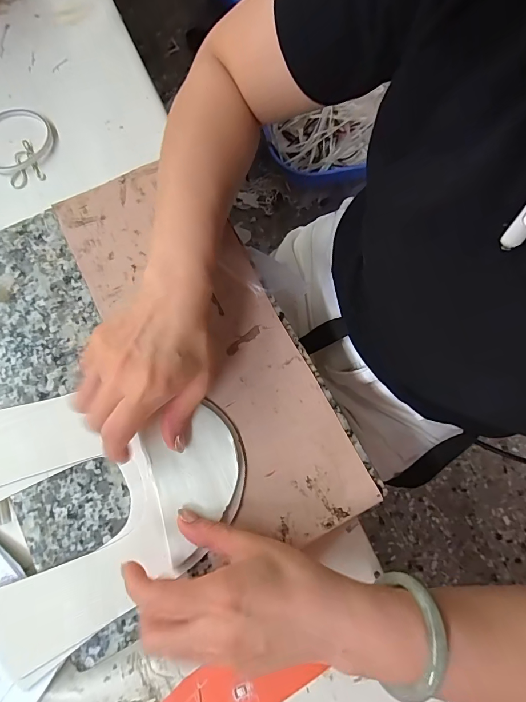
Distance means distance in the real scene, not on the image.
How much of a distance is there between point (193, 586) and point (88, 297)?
0.828ft

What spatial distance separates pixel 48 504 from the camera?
27.2 cm

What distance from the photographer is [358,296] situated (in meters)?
0.35

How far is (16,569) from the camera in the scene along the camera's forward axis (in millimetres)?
270

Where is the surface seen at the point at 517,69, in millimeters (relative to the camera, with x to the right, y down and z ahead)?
(116, -130, 186)

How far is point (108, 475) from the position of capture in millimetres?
283

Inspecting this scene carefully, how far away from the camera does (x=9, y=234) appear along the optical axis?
0.33 m

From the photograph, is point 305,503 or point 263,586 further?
point 305,503

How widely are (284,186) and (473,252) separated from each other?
1.05 m

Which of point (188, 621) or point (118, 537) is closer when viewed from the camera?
point (188, 621)

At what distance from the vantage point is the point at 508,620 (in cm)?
24.1

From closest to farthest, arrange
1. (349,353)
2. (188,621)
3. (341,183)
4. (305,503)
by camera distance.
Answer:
1. (188,621)
2. (305,503)
3. (349,353)
4. (341,183)

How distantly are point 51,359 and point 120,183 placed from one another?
18.6 centimetres

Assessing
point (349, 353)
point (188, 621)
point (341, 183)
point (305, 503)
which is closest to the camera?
point (188, 621)

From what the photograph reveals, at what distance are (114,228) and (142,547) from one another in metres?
0.29

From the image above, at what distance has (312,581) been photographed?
0.22 metres

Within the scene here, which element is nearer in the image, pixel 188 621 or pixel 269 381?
pixel 188 621

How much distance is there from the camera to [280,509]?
0.29m

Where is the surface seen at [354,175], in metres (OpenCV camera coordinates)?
(0.267, -0.526, 1.139)

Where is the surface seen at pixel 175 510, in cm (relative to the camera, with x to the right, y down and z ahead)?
(-7.1, 12.8, 27.5)

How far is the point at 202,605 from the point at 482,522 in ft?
3.60

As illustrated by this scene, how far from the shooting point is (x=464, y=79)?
0.677 feet

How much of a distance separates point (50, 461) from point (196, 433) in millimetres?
123
